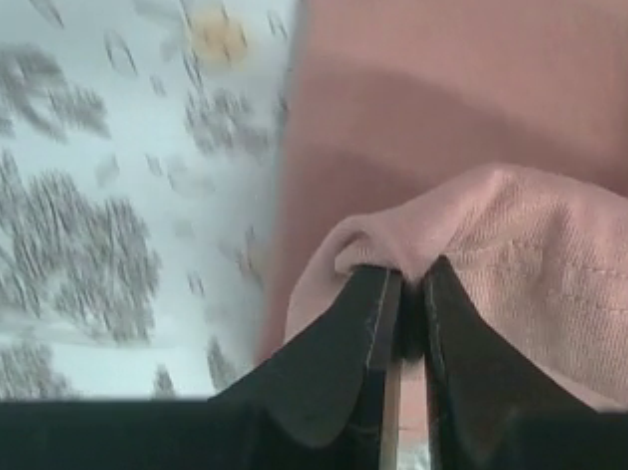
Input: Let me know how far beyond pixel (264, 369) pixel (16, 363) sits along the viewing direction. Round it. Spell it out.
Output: Fourteen centimetres
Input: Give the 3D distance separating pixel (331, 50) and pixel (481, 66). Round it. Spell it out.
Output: Four centimetres
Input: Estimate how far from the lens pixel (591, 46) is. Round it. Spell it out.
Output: Twenty-one centimetres
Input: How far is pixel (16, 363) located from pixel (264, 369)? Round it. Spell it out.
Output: Sixteen centimetres
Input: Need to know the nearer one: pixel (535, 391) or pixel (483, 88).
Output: Pixel (535, 391)
